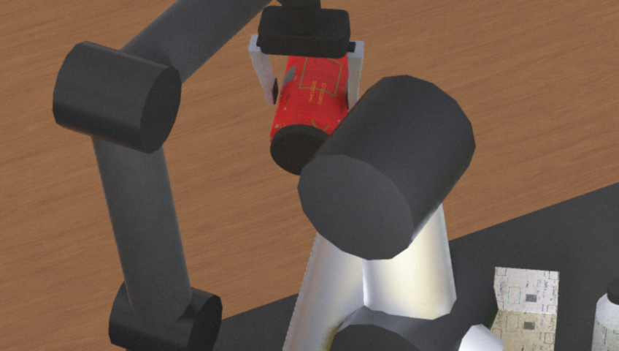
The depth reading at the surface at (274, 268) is 3.68m.
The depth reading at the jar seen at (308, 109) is 2.75m.
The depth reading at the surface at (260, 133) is 3.93m.
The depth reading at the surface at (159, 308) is 2.48m.
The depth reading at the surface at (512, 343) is 2.50m.
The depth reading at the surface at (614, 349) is 2.62m.
